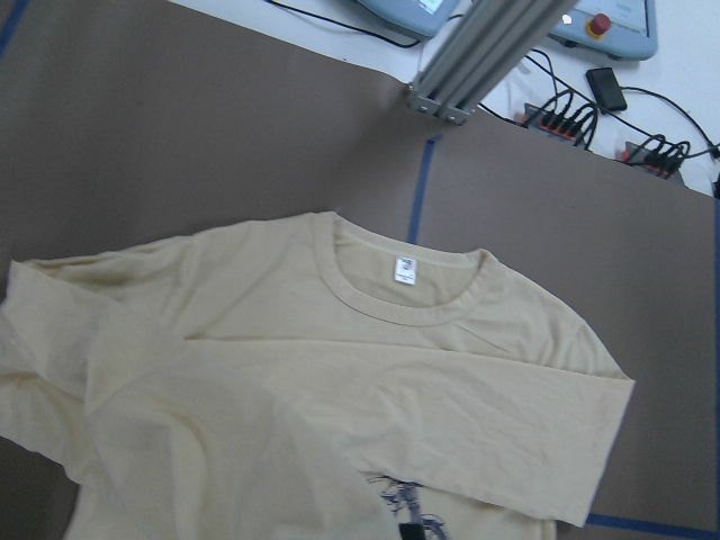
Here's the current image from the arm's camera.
Range to the spot at (568, 483)? (Unit: inches) No need to be exact. Write numbers in words. Nineteen inches.
Tell me the distance between the spot at (568, 483) and the spot at (690, 438). (Unit: inches) No need to be exact. Write numbers in words. Seven inches.
Please tell me whether the spot at (19, 44) or the spot at (536, 149) is farther from the camera. The spot at (536, 149).
Depth estimate for the spot at (480, 200), please. (Unit: inches) No need to be exact. Write numbers in words. Twenty-two inches.
